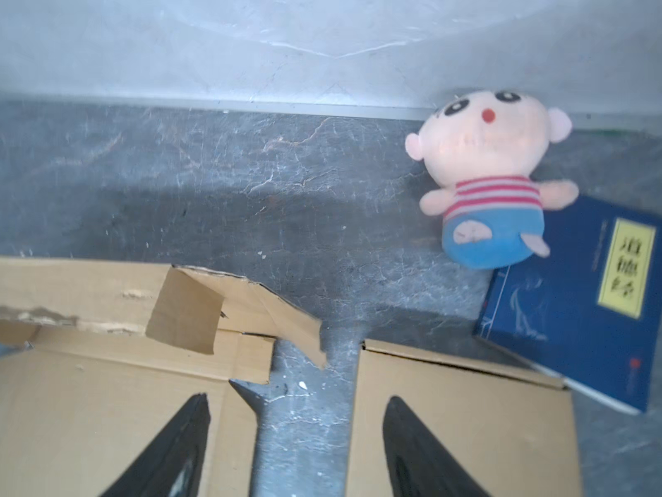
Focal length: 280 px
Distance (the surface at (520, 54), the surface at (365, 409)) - 15.7 in
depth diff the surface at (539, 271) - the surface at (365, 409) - 2.9 in
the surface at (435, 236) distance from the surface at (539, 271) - 4.0 in
